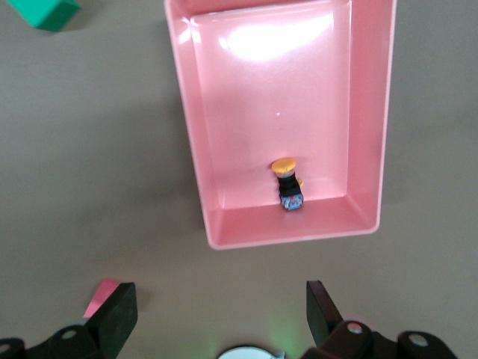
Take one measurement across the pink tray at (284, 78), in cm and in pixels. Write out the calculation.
True span: about 24.3 cm
Edges: (187, 124), (385, 124)
Span in pixels = 385 - 187 = 198 px
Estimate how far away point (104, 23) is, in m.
0.391
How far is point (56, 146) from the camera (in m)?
0.456
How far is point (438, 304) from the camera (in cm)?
59.9
